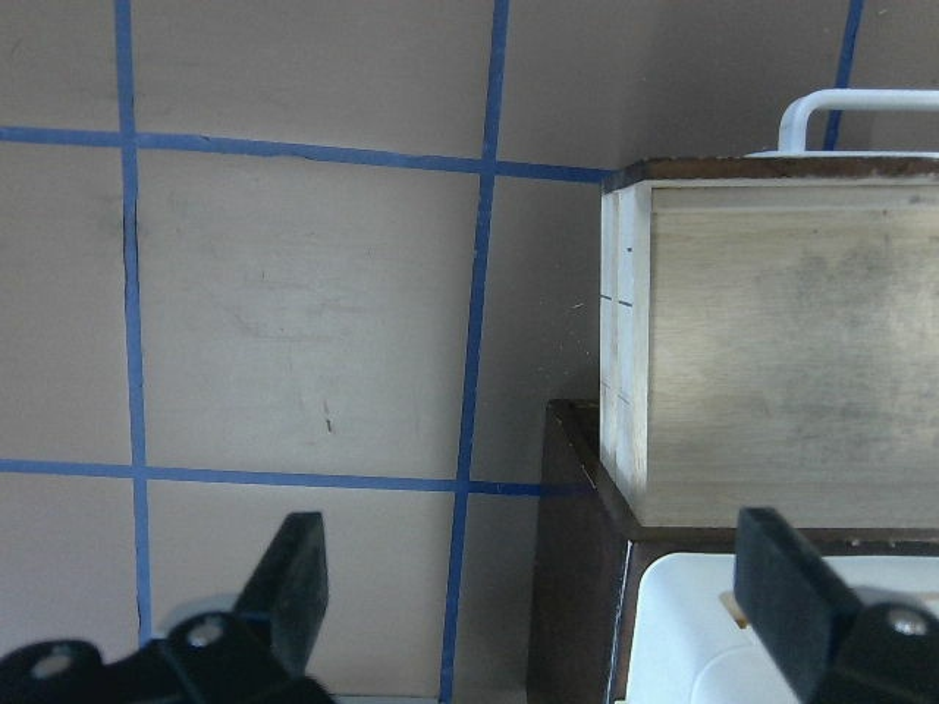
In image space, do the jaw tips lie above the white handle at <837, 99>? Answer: No
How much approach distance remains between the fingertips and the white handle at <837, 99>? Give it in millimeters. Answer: About 206 mm
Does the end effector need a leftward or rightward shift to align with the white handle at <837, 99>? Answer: Right
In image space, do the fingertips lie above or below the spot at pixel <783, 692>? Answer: Above
